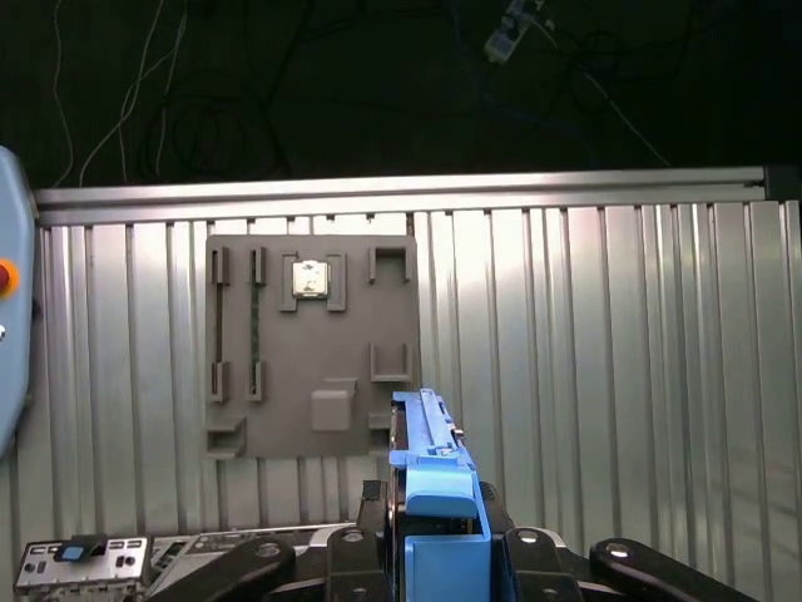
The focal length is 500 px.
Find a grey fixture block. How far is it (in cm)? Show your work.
Pixel: (313, 335)
Endpoints: (313, 236), (313, 455)
Apparent size = 455 − 236 = 219 px
Actual size ≈ 21.5 cm
Depth = focal length × actual size / apparent size = 500 × 21.5 / 219 = 49.1 cm
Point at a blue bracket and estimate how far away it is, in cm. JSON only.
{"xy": [446, 567], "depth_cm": 11.4}
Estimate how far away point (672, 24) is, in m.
1.363
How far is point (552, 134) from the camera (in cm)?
135.1
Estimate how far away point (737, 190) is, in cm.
51.9
